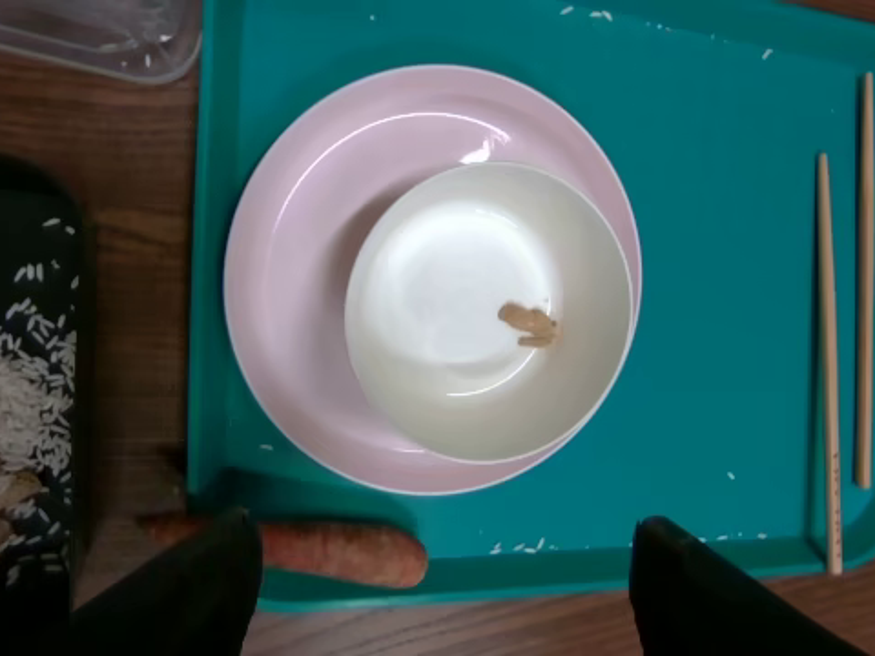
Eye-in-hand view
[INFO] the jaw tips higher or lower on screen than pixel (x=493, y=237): lower
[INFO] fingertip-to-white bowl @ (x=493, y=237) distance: 19.3 centimetres
